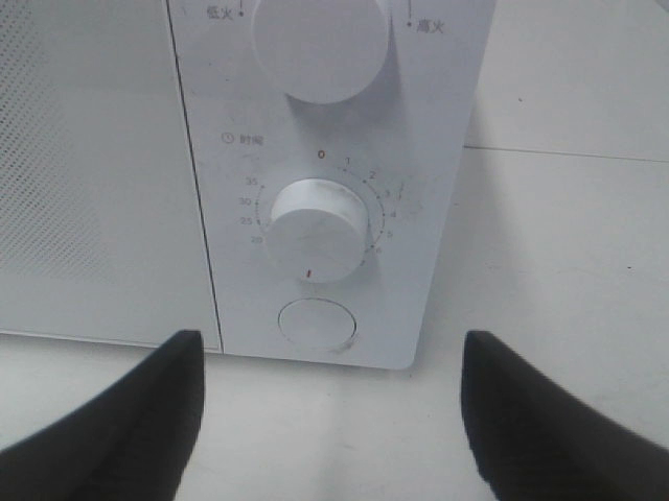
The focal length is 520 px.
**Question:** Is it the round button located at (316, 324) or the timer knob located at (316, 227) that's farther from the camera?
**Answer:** round button

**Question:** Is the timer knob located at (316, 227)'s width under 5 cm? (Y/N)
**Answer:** Y

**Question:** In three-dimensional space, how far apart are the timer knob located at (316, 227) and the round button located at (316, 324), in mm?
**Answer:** 73

